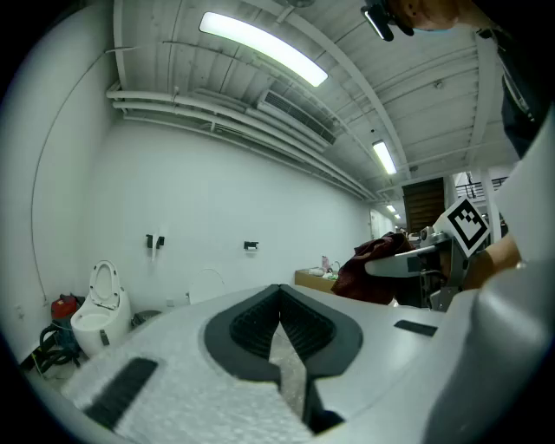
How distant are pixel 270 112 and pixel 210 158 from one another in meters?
0.98

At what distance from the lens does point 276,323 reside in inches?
3.75

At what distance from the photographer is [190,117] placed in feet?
4.49

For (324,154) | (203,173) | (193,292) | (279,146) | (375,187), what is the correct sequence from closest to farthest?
(193,292), (203,173), (279,146), (324,154), (375,187)

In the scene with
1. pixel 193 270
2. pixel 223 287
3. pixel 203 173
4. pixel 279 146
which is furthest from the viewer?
pixel 279 146

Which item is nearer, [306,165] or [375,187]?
[306,165]

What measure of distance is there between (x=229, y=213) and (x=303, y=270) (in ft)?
4.94

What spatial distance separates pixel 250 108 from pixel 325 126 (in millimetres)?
1210

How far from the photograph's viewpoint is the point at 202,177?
148.0cm

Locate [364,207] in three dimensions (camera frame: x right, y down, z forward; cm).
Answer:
(311.0, -51.9, 412.6)

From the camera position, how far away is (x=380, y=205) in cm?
414.6

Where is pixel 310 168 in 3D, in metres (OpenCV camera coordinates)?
(0.669, -1.089, 2.498)

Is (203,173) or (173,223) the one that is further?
(203,173)

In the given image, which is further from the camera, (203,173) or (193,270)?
(203,173)

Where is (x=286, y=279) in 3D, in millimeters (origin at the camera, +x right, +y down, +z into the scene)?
(156, 932, 2015)

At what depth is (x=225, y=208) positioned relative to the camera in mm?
1612

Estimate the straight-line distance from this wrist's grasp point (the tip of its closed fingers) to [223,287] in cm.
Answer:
134.4

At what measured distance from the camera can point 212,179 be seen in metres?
1.55

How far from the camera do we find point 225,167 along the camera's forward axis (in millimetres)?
1652

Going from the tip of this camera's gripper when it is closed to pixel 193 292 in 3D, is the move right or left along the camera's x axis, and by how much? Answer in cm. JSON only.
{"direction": "left", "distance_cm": 78.3}

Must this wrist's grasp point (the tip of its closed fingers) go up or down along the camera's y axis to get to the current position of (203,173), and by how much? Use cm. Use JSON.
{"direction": "up", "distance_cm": 67.3}

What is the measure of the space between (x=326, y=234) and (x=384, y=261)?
2.70m

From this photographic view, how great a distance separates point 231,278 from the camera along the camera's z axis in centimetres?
155.4

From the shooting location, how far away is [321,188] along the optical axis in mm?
2760

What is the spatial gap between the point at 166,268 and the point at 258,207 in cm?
140.7

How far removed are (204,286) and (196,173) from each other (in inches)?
51.79

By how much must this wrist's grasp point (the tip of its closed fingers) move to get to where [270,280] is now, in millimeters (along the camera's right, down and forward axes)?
(-98, 821, 1751)
